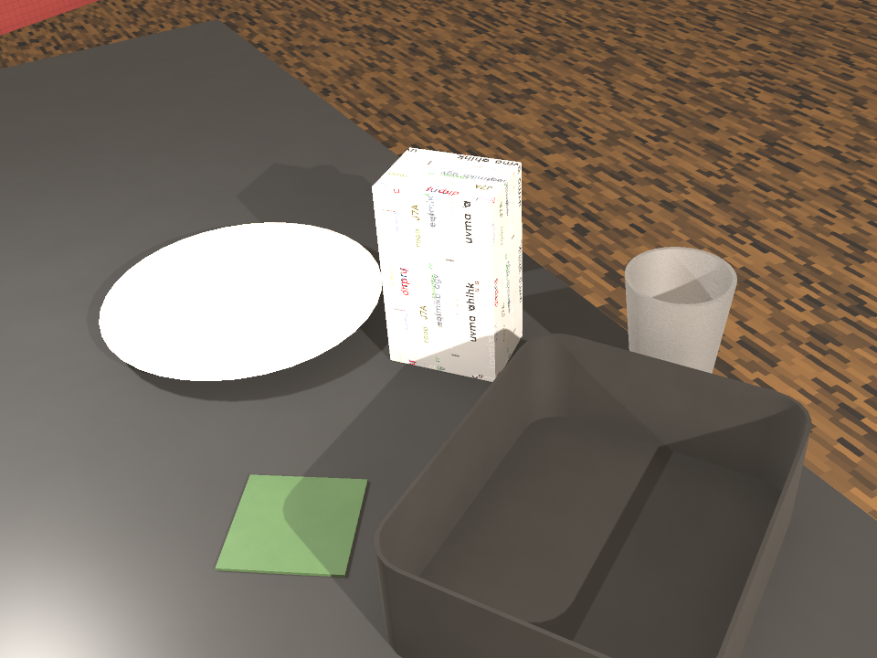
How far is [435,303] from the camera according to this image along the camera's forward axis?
75.9 cm

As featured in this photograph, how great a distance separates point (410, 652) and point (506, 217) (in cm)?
31.9

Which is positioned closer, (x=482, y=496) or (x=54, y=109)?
(x=482, y=496)

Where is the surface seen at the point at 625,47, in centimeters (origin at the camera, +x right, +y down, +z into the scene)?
(61.8, -93.2, 324.8)

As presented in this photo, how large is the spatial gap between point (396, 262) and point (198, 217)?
0.361m

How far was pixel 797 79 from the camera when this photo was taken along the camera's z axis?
295.5 cm

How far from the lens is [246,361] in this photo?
31.91 inches

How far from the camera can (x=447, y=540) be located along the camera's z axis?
0.648 meters

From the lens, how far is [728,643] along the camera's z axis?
0.485 metres

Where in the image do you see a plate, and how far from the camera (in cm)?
(240, 302), 88.9 cm

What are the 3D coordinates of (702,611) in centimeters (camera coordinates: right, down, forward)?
(15.8, 17.0, 59.1)

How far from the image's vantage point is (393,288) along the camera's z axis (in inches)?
30.18

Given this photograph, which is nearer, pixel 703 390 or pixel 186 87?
pixel 703 390

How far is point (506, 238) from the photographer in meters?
0.737

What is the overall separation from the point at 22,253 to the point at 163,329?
234mm

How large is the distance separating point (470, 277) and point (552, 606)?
25.0 cm

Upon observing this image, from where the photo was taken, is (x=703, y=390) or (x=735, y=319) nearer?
(x=703, y=390)

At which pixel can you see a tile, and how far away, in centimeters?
(294, 525), 66.7 centimeters

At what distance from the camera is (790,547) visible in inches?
24.81
